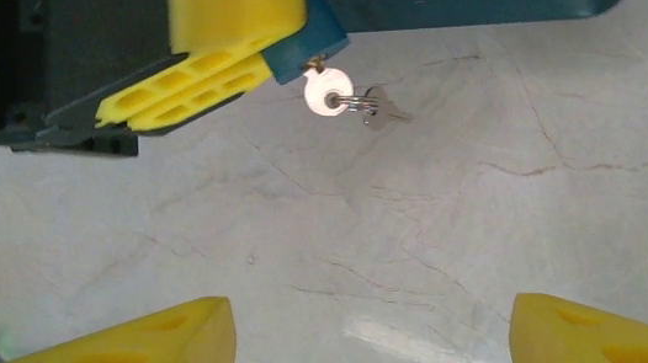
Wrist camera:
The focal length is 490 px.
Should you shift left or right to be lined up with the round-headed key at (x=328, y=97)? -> left
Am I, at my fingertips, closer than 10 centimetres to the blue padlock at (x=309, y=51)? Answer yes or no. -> yes
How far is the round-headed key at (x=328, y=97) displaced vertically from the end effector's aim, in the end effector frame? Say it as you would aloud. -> up: two centimetres
